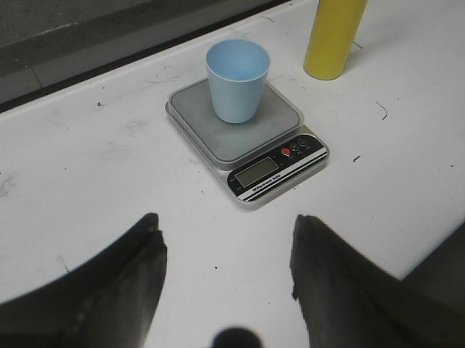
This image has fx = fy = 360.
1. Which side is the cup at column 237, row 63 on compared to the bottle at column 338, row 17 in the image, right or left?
Left.
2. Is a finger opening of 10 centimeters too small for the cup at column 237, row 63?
Nope.
